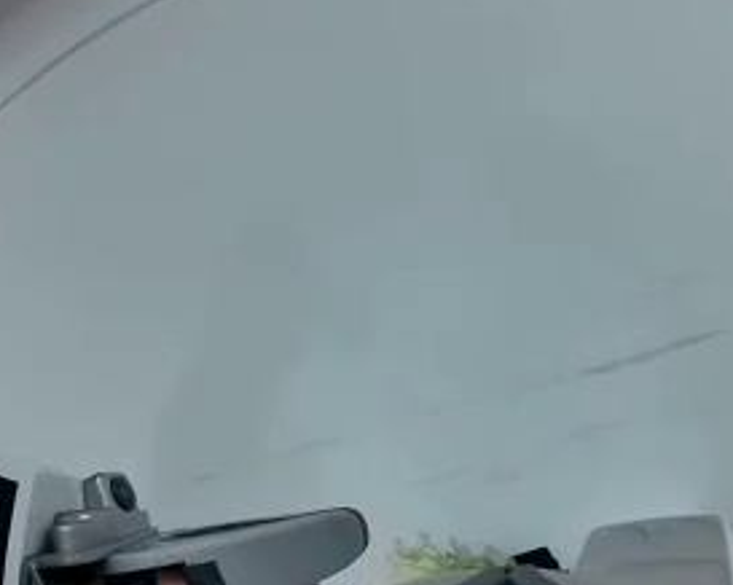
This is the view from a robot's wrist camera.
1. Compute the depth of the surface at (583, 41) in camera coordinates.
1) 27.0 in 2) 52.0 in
1) 27.0 in
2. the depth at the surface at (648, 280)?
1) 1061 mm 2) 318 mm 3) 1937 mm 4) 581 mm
4) 581 mm
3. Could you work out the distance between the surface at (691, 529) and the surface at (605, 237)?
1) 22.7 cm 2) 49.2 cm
2) 49.2 cm
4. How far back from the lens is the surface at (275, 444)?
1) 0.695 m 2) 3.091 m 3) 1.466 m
1) 0.695 m
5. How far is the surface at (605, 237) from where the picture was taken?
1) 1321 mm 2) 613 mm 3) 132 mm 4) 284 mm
2) 613 mm
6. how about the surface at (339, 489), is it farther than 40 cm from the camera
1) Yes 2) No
1) Yes
